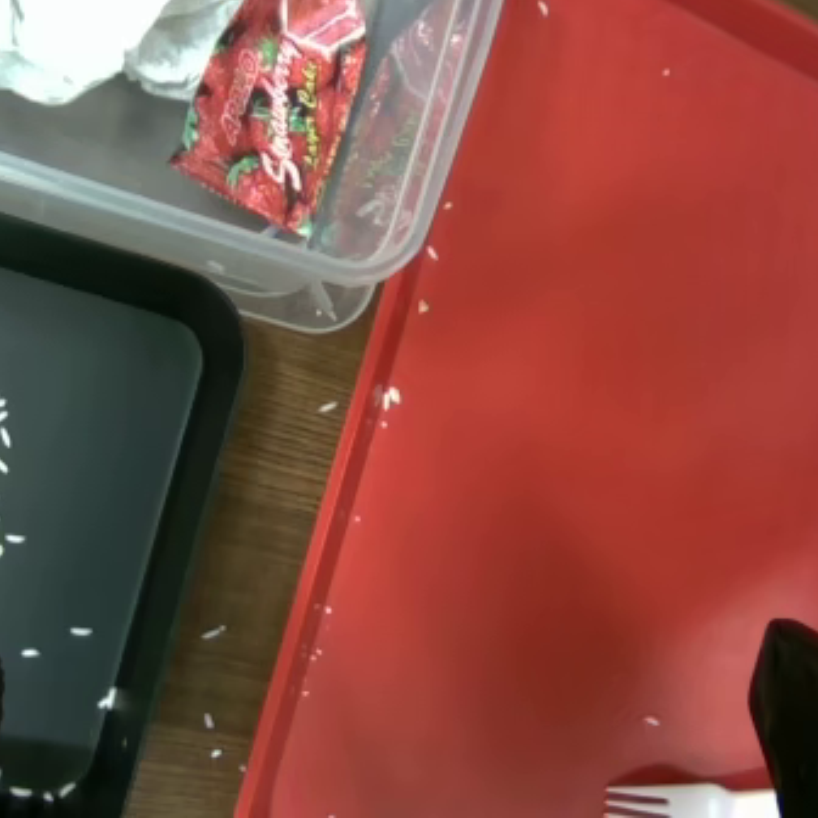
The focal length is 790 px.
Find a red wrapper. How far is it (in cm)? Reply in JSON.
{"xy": [281, 79], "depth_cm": 27.3}
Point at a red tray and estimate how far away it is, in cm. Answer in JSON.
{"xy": [685, 339], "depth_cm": 33.7}
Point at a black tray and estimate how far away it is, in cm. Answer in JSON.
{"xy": [113, 354], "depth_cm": 26.8}
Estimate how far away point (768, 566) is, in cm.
34.6
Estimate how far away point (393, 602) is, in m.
0.294
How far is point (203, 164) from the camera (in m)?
0.254
